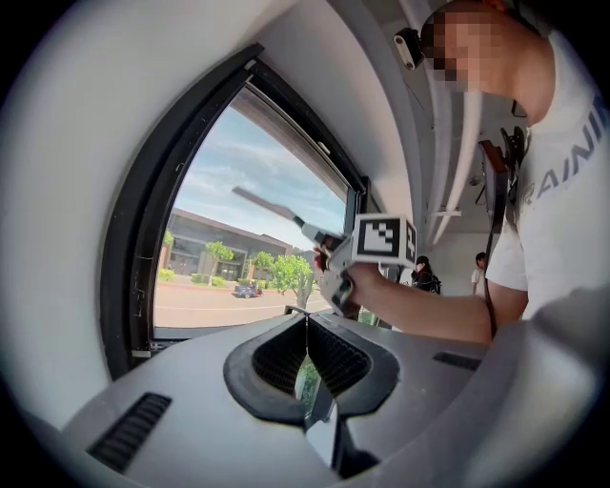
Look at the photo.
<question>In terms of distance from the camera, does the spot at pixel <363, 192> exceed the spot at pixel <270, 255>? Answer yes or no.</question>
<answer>yes</answer>
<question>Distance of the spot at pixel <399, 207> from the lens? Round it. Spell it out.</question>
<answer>one hundred fifteen centimetres</answer>
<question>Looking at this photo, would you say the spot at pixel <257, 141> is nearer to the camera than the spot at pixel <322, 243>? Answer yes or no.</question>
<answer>no</answer>
